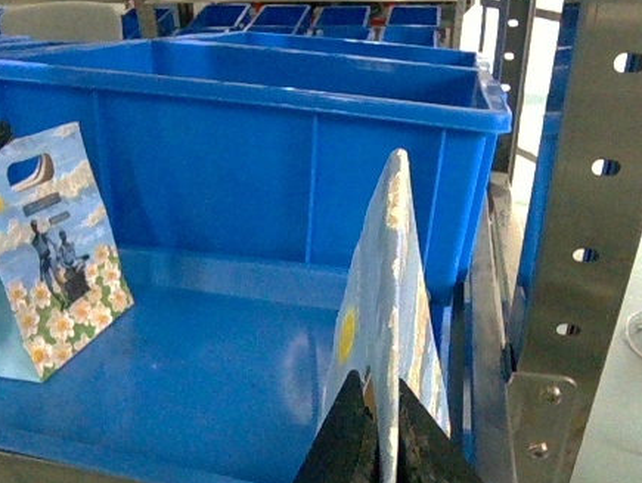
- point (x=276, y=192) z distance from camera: 49 cm
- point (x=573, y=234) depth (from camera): 31 cm
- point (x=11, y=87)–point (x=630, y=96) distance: 48 cm
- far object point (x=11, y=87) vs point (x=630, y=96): Point (x=11, y=87)
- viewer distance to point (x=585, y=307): 33 cm
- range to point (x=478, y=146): 45 cm
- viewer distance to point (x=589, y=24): 26 cm
